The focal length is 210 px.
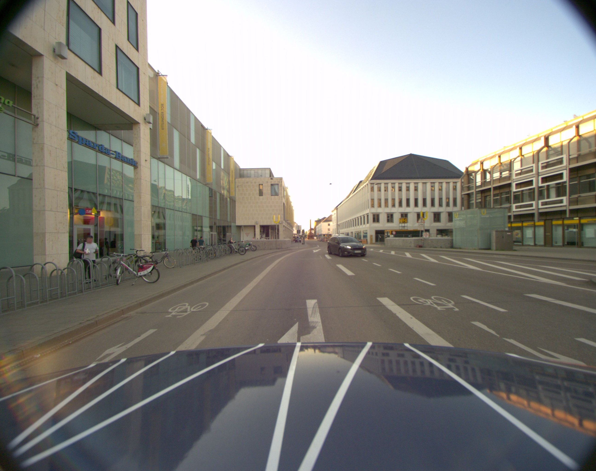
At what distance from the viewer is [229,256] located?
18.0 m

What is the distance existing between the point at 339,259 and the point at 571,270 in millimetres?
10005

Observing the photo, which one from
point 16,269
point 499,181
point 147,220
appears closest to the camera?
point 16,269

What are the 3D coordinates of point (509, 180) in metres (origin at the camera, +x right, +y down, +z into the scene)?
(27.15, -7.34, 26.99)

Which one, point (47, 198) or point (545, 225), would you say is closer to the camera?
point (47, 198)

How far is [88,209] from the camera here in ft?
44.9

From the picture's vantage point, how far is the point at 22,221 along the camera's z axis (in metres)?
10.3

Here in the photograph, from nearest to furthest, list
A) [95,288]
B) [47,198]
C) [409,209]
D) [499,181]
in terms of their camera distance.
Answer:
[95,288] → [47,198] → [499,181] → [409,209]

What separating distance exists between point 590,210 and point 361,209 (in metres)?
32.8

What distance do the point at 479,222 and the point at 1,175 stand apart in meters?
33.0

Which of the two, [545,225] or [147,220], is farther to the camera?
[545,225]

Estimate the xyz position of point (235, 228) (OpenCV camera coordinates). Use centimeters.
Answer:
(-1425, -222, 4708)

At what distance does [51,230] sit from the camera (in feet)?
28.9

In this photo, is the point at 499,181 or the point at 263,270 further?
the point at 499,181

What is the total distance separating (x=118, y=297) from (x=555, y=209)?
35462 millimetres

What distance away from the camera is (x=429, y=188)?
4314cm

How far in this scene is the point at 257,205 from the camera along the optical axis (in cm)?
4362

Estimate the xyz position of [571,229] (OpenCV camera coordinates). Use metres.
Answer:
(27.79, -0.84, 21.33)

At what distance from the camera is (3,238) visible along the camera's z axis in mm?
9719

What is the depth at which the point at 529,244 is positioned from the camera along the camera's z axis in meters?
25.3

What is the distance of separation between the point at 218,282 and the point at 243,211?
37430 millimetres

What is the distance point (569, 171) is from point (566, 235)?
7.39 metres

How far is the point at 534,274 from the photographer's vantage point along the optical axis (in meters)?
7.74
